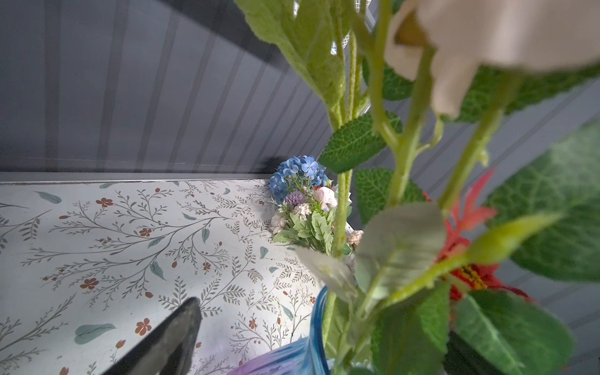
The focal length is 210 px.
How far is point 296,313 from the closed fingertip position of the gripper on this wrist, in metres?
0.33

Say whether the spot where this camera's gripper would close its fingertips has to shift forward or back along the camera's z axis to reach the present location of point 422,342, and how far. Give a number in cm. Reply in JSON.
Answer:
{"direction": "back", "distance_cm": 2.4}

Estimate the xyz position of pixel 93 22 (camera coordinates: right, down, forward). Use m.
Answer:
(-0.255, -0.190, 0.258)

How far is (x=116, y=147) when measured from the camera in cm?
37.0

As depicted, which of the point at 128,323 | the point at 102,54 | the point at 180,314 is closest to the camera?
the point at 180,314

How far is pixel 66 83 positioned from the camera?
0.28 meters

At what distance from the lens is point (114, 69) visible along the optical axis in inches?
11.75

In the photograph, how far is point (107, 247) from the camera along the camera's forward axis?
289mm

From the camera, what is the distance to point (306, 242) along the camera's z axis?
0.48 meters

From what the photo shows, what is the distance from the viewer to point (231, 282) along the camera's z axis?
0.35 metres

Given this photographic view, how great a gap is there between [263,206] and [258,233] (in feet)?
0.30

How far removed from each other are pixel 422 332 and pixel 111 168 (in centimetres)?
51.2

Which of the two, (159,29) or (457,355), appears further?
(159,29)

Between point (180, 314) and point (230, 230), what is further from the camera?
point (230, 230)

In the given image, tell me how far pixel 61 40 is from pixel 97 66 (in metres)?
0.04

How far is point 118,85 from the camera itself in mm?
313

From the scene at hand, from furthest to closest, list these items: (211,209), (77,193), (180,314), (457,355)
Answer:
1. (211,209)
2. (77,193)
3. (180,314)
4. (457,355)

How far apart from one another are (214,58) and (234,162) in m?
0.26

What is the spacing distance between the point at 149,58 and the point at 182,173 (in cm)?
23.8

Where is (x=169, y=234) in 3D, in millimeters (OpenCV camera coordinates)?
(-220, 73, 351)

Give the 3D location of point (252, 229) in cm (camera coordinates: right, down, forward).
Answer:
(-10.6, 8.6, 46.0)

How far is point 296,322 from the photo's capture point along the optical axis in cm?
36.9

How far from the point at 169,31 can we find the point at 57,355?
0.38 meters

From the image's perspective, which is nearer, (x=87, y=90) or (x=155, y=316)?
(x=155, y=316)

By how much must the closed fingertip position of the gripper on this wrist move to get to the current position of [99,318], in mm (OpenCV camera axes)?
(-228, 88, 144)

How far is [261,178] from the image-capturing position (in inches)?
24.80

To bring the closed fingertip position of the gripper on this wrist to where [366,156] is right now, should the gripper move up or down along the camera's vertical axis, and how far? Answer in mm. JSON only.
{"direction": "up", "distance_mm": 63}
